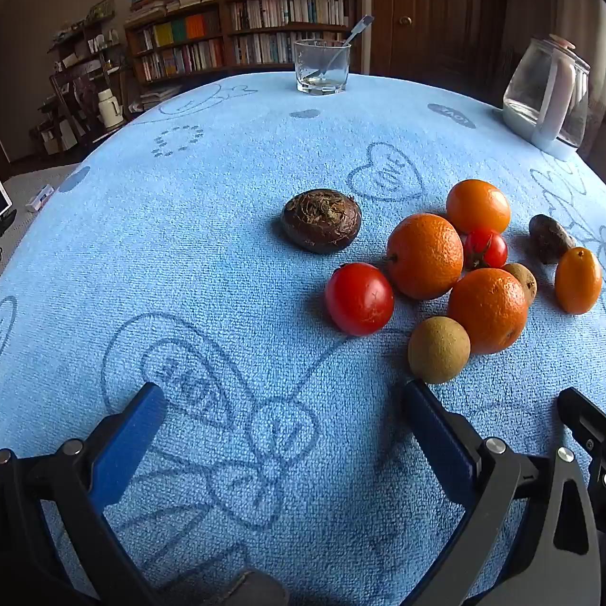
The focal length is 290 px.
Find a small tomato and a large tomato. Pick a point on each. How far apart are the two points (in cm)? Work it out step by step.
Small tomato: at (485, 249), depth: about 12.8 cm
Large tomato: at (359, 299), depth: about 10.9 cm
Difference across the image: about 8.4 cm
Depth difference = 12.8 - 10.9 = 1.9 cm
Total distance = sqrt(difference across the image^2 + depth difference^2) = sqrt(8.4^2 + 1.9^2) = 8.6 cm
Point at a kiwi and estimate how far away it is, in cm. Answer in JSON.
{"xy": [439, 350], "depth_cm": 9.5}
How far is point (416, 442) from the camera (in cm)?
9.4
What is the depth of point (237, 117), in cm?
26.1
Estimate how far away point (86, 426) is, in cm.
9.7
